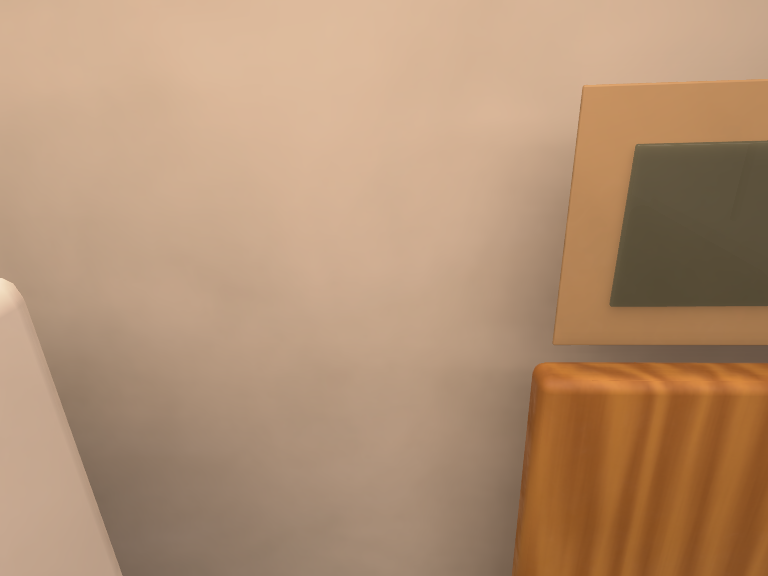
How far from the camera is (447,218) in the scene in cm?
65.0

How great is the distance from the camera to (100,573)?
34.7 cm

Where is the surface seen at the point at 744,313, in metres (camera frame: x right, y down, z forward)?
(0.368, 0.026, 0.503)

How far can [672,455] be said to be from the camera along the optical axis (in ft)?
1.738

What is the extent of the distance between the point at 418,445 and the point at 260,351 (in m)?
0.297

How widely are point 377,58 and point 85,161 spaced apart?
15.93 inches

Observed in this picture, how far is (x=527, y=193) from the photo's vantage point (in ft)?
2.069

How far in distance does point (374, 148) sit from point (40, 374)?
44.2cm

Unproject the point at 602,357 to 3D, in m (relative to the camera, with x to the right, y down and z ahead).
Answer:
(0.319, 0.101, 0.719)

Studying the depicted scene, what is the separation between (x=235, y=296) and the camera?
0.714 m

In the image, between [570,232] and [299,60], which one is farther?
[299,60]

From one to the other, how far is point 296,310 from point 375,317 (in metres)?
0.116

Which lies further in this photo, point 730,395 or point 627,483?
point 627,483

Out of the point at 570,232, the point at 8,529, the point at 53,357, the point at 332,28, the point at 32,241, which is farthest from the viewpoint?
the point at 53,357

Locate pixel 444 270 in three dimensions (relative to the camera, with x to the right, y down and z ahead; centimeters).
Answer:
(8.3, -2.4, 67.9)

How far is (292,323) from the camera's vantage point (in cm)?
72.6

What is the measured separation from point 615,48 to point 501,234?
247mm

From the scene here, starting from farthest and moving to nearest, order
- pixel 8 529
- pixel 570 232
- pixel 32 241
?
1. pixel 32 241
2. pixel 570 232
3. pixel 8 529

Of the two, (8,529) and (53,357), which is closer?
(8,529)

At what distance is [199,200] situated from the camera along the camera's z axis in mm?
660

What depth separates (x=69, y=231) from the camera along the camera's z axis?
0.688 metres

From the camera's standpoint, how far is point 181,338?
74.8cm

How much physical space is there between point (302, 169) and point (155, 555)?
2.654 ft
